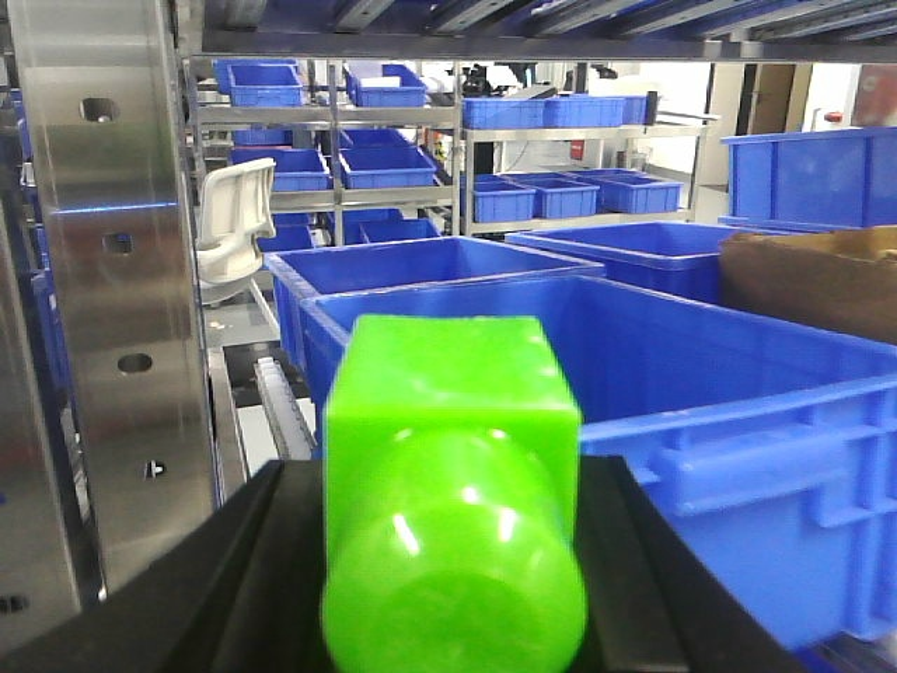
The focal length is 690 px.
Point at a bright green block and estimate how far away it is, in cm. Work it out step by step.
Pixel: (450, 407)
Opposite edges: (324, 493), (576, 493)
Apparent size = 576 - 324 = 252 px
Actual size ≈ 3.4 cm
Distance from the camera = focal length × actual size / apparent size = 690 × 3.4 / 252 = 9.3 cm
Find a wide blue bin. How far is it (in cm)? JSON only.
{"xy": [728, 407], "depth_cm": 34.5}
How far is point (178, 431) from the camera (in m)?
0.283
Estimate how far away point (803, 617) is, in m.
0.387
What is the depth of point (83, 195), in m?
0.285
